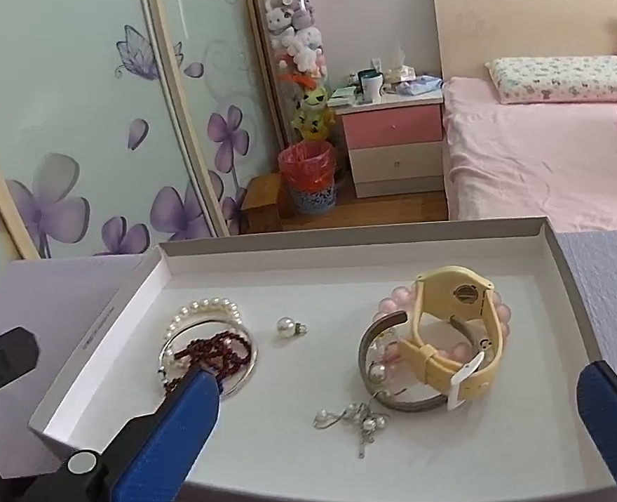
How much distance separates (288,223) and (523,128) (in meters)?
1.110

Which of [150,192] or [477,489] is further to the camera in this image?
[150,192]

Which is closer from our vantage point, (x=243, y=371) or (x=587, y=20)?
(x=243, y=371)

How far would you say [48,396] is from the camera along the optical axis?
244 mm

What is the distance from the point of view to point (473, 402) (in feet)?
0.678

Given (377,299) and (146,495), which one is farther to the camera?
(377,299)

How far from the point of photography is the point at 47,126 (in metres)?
0.927

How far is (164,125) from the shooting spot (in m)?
1.402

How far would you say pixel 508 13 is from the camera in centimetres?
163.1

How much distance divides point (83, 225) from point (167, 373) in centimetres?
94.7

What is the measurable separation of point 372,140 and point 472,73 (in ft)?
1.963

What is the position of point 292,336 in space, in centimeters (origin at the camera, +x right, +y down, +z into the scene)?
(-1.2, 5.7, 28.7)

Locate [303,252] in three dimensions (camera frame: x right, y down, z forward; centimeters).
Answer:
(-0.4, 0.1, 34.3)

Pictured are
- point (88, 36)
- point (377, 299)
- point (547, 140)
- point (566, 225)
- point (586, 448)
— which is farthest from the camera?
point (547, 140)

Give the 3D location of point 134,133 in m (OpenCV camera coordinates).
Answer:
(-0.565, -0.362, 1.267)

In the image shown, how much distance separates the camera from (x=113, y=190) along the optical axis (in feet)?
3.871

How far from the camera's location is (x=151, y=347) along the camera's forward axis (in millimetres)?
313

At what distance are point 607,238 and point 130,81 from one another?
1354 mm

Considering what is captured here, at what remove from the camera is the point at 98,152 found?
111.6cm

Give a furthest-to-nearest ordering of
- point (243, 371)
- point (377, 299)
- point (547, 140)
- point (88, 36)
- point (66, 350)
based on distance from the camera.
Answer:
point (547, 140) > point (88, 36) > point (66, 350) > point (377, 299) > point (243, 371)

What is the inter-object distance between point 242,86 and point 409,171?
87.6 cm

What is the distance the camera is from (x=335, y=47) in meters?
2.013

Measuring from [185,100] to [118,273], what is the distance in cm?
118.7
